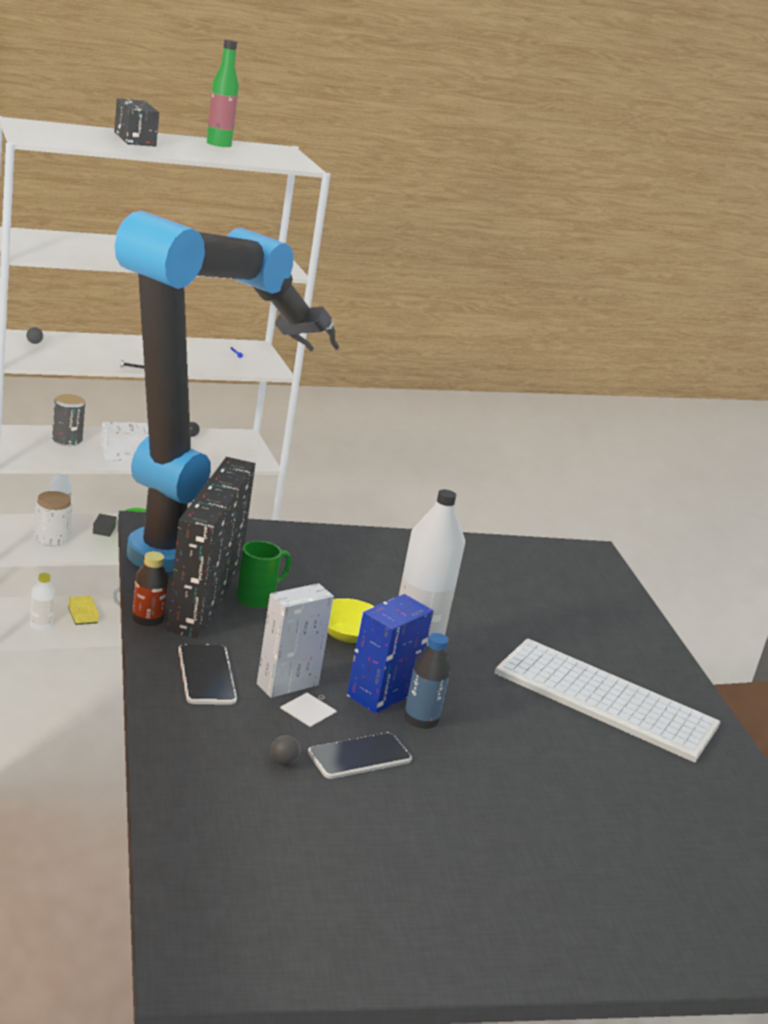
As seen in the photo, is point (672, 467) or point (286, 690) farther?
point (672, 467)

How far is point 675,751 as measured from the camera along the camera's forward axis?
2115mm

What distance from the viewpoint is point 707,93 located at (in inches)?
208.66

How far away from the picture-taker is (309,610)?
2034 mm

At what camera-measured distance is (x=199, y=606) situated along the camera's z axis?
2.160 metres

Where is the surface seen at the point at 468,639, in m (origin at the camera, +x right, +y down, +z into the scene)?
(0.148, 0.224, 2.332)

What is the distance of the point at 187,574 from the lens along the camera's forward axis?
2.139m

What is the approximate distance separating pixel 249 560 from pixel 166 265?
1.732 ft

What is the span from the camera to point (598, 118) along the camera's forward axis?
5.192m

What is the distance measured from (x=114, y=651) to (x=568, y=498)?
195.3 cm

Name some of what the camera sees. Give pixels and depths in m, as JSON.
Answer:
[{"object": "phone", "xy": [359, 755], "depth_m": 1.961}, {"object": "tile", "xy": [308, 709], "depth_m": 2.055}]

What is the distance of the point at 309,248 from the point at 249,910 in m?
3.708

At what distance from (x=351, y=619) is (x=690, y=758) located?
0.614 m

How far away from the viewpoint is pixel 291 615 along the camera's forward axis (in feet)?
6.610

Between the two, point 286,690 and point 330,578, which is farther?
point 330,578

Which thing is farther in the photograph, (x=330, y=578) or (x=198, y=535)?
(x=330, y=578)

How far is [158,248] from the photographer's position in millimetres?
2031

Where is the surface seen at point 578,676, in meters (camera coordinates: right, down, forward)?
(0.330, 0.279, 2.253)
